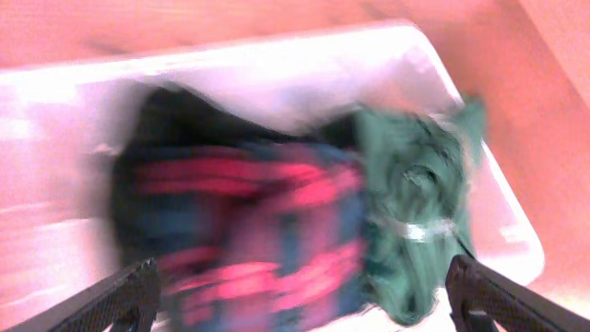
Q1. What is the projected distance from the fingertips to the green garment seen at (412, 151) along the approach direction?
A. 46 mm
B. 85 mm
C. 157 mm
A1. C

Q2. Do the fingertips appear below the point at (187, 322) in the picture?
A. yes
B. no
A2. B

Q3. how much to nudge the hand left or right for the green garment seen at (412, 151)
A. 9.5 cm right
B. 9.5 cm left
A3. A

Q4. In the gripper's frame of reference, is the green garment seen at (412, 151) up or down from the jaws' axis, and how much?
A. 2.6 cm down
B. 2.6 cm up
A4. A

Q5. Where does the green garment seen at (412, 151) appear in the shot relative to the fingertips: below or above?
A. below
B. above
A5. B

